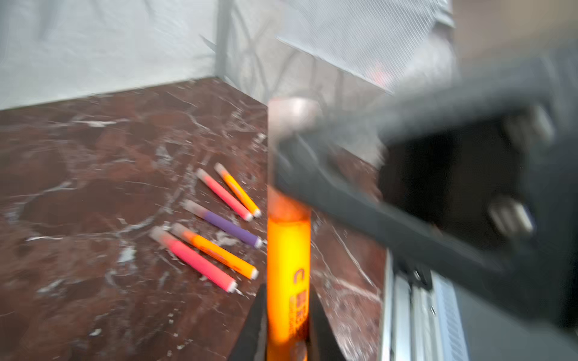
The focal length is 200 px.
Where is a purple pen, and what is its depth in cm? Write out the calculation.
Pixel: (195, 208)
Edges: (182, 202), (261, 244)
Apparent size = sqrt((261 - 182)^2 + (244 - 202)^2) = 89 px
Physical size ≈ 14.1 cm
Depth = focal length * physical size / apparent size = 200 * 14.1 / 89 = 31.7 cm
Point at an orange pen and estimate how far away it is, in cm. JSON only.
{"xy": [241, 194], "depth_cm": 36.9}
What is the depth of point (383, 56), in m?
0.548
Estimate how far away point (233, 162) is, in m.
0.443
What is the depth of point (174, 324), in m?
0.223
